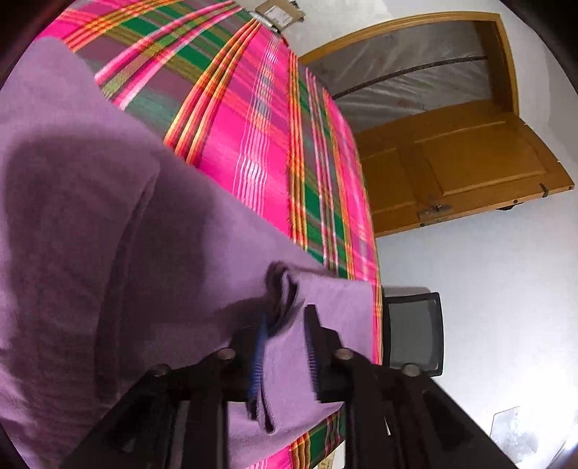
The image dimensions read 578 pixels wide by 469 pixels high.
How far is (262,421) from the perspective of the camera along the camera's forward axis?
0.108 m

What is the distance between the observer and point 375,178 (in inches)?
49.39

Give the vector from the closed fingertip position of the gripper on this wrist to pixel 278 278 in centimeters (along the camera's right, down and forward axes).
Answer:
(-0.6, -1.7, 2.6)

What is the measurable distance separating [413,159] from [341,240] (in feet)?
3.995

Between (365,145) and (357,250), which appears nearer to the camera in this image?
(357,250)

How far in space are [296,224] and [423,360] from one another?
3.543 ft

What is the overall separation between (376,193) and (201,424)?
133.5cm

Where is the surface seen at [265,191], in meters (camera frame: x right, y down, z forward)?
(-0.018, -0.055, 0.189)

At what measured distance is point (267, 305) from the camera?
0.465 feet

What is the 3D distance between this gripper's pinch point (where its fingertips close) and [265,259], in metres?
0.040

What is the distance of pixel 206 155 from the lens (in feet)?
0.459

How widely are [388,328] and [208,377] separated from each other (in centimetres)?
114.3

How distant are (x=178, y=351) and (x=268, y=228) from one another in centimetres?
10.6

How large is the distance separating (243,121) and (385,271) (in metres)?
1.225

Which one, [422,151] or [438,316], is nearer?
[438,316]

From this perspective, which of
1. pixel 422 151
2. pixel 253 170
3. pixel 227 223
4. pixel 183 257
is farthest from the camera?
pixel 422 151

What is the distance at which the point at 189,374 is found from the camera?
6.4 centimetres

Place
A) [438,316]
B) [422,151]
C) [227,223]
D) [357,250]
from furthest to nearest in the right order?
[422,151]
[438,316]
[357,250]
[227,223]

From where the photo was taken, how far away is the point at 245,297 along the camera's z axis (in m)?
0.133

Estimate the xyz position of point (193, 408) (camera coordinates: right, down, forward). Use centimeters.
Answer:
(-2.7, 4.5, 4.8)

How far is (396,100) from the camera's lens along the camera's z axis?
4.087 ft

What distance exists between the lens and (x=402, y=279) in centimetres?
112.7

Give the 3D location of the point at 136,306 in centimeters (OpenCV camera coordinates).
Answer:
(-6.5, 2.3, 7.8)

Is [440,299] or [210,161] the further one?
[440,299]

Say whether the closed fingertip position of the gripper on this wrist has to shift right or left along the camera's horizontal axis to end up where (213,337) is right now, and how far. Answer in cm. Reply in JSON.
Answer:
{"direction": "left", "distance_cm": 4.0}

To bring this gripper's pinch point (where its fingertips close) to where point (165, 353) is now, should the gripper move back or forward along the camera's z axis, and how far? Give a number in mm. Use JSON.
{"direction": "back", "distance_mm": 44}

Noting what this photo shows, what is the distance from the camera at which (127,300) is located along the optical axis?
74 mm
